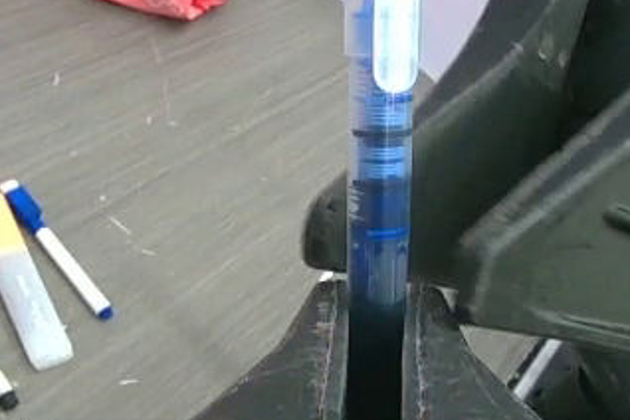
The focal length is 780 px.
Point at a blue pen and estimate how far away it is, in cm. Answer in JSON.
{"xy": [20, 201], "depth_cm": 48.0}
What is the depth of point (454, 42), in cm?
79.8
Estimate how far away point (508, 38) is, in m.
0.177
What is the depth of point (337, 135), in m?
0.669
